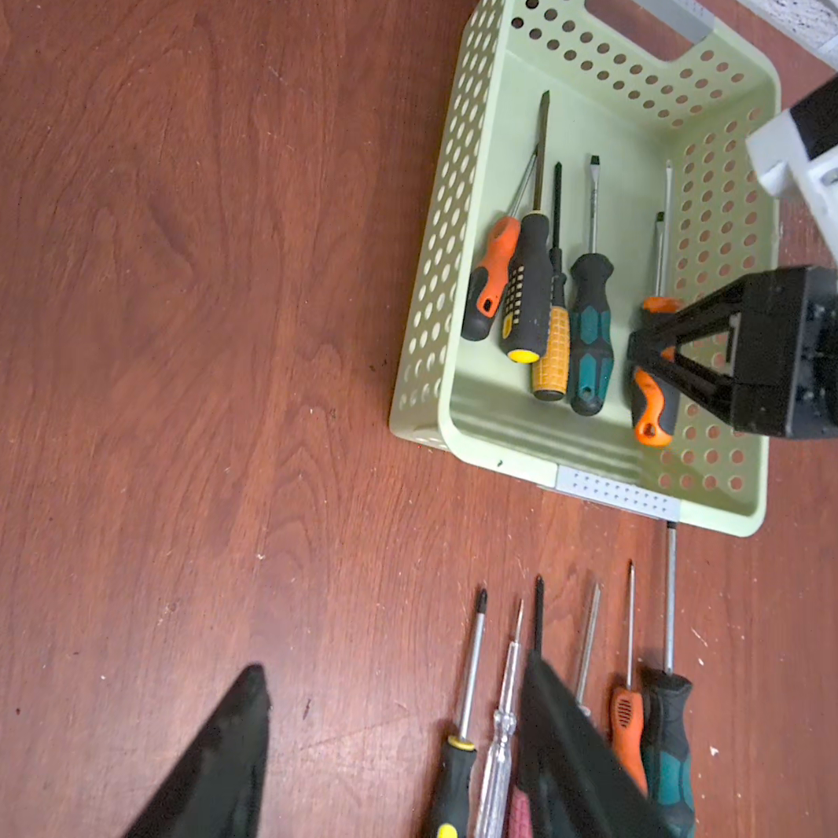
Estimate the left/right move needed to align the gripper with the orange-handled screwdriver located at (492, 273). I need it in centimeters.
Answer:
5.5 centimeters to the right.
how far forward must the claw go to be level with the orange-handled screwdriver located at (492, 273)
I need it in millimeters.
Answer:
251 millimeters.
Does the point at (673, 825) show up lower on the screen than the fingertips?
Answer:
Yes.
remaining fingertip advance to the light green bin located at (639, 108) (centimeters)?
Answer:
38.5 centimeters.
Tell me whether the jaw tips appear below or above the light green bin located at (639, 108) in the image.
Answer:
Below.
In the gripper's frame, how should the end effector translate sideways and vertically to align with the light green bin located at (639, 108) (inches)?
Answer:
7.2 inches to the right, 2.9 inches up.
